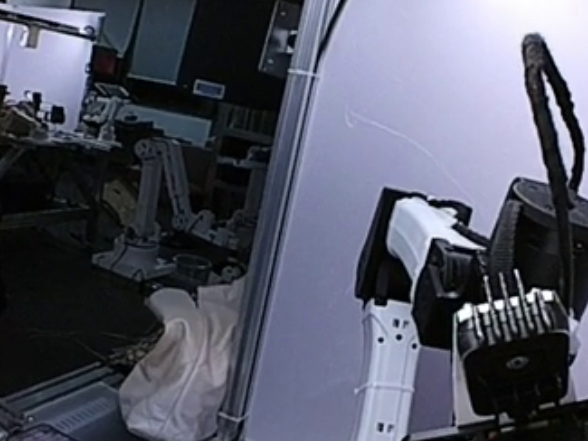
How far does the camera sit from the spot at x=447, y=121 in cm?
70.0 cm from the camera.
Please give distance of the spot at x=277, y=261 from the spot at x=382, y=317. Answer in cm.
It's about 24.4 cm.
How distant is the spot at x=429, y=158 from the spot at x=447, y=121 in cm?
Looks like 4.8 cm.
Tell me how far into the scene the spot at x=382, y=317 sits, measured from the camera. Answer in cm.
58.5 cm, roughly.
